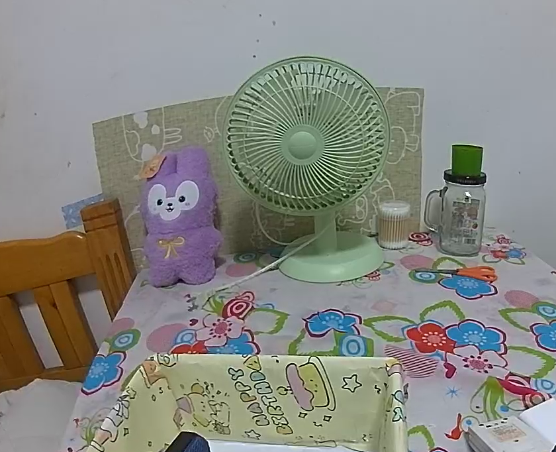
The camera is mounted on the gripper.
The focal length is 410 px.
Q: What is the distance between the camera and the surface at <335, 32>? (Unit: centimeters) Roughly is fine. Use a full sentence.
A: Measured from the camera, the surface at <335, 32> is 65 centimetres away.
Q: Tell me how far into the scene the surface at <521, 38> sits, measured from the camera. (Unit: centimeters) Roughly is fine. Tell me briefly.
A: The depth at the surface at <521, 38> is 65 centimetres.
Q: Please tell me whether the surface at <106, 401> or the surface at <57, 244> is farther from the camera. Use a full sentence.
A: Comparing the surface at <57, 244> and the surface at <106, 401>, the more distant object is the surface at <57, 244>.
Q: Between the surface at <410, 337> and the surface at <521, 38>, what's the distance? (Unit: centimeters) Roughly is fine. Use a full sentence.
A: A straight line from the surface at <410, 337> to the surface at <521, 38> would be 65 centimetres long.
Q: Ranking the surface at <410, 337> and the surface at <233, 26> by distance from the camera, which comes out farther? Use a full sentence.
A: In this photo, of the surface at <410, 337> and the surface at <233, 26>, the more distant one is the surface at <233, 26>.
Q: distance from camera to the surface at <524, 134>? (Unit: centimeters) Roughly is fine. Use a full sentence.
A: Along the camera's viewing axis, the surface at <524, 134> is 72 centimetres out.
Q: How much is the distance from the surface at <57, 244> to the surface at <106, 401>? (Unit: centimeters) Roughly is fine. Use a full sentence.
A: The estimated distance from the surface at <106, 401> to the surface at <57, 244> is 39 centimetres.
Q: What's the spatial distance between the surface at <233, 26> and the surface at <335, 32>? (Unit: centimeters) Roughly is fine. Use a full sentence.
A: The 3D distance between the surface at <233, 26> and the surface at <335, 32> comes to 17 centimetres.
